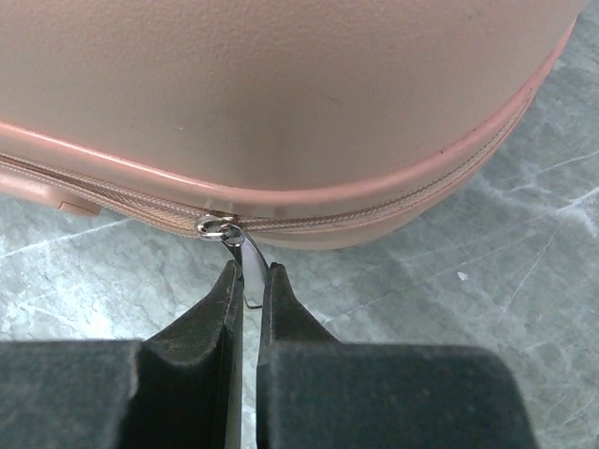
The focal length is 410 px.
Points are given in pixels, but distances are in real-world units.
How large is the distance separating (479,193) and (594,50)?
4.78 inches

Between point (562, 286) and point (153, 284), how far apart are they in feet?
0.77

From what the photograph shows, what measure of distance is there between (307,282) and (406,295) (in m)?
0.06

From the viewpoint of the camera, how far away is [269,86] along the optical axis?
8.1 centimetres

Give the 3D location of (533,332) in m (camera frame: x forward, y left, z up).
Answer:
(0.228, -0.127, -0.059)

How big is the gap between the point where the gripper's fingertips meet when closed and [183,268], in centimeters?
11.1

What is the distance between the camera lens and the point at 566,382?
222mm

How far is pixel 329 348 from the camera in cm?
3.3

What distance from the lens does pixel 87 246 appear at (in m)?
0.25

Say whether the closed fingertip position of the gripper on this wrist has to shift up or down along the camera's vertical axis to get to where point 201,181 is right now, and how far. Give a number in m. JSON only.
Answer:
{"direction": "up", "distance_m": 0.030}

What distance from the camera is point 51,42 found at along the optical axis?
8.2cm

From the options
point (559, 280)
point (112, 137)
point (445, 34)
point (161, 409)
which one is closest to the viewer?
point (161, 409)

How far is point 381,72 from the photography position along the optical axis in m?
0.08

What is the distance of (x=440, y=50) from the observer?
0.08 metres

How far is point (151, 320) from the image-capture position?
23.8 cm

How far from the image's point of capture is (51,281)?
0.809 ft

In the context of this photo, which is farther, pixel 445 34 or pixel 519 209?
pixel 519 209

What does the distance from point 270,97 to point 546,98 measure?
24.2 centimetres

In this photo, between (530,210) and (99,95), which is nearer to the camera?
(99,95)

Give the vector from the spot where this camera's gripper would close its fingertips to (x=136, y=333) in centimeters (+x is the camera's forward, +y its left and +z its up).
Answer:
(8.8, 8.2, -4.7)

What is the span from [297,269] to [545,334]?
13.9 centimetres

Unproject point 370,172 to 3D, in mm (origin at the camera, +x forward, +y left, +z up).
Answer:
(104, -18, 13)

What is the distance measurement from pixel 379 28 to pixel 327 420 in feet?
0.22

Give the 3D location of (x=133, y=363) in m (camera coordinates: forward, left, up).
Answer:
(0.031, 0.013, -0.011)

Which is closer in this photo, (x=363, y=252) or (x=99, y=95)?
(x=99, y=95)

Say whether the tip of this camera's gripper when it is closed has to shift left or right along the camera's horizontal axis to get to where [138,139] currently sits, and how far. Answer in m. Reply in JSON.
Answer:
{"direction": "left", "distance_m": 0.025}

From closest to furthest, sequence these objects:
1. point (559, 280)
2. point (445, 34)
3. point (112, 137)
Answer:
point (445, 34) → point (112, 137) → point (559, 280)
